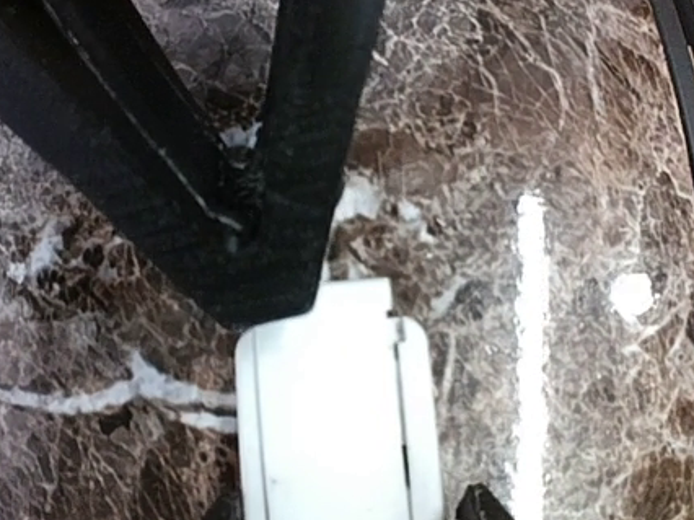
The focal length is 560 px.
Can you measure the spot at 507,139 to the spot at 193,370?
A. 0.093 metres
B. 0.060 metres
A. 0.093 metres
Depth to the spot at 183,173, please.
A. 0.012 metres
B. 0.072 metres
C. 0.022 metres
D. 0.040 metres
B. 0.072 metres
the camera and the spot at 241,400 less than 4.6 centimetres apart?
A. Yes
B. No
B. No
